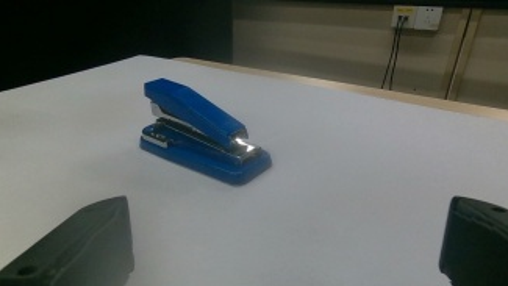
Prompt: Tell me the distance between the camera and the stapler. In millimetres, please. Format: JSON
Response: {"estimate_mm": 299}

Prompt: Quick check: width of the stapler (millimetres)? Format: JSON
Response: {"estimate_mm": 56}

